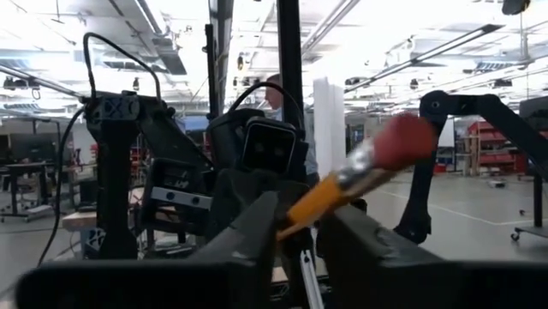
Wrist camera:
Camera-wise, the spot at pixel 34,201 or the spot at pixel 338,14, which is closer?
The spot at pixel 338,14.
the depth at the spot at pixel 361,228? [m]
0.07 m.
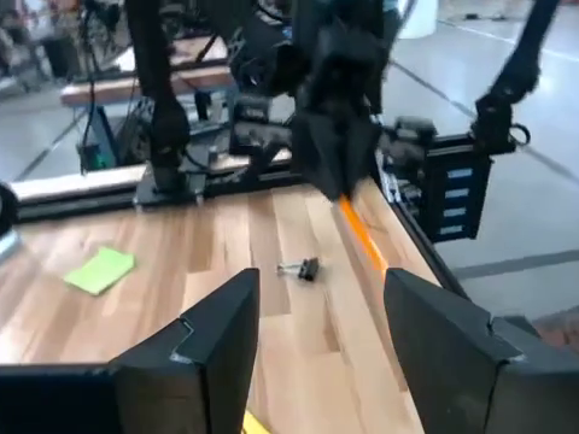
Camera-wise, the spot at pixel 449,163 or the spot at pixel 294,371, which is closer?
The spot at pixel 294,371.
the depth at the spot at pixel 1,267? [m]
0.60 m.
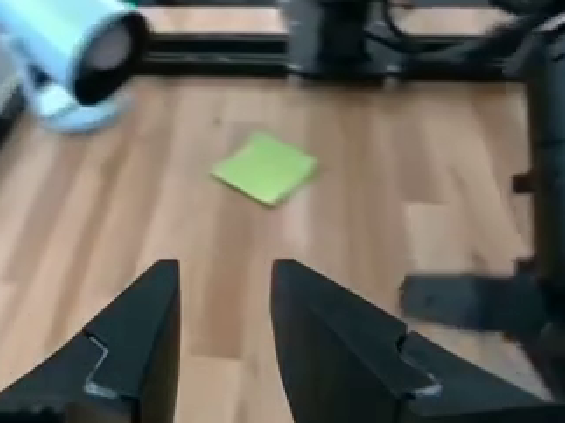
Camera-wise, the spot at pixel 462,28 or the spot at pixel 13,263, which is closer?
The spot at pixel 13,263.
the depth at the spot at pixel 476,32? [m]
0.70 m.
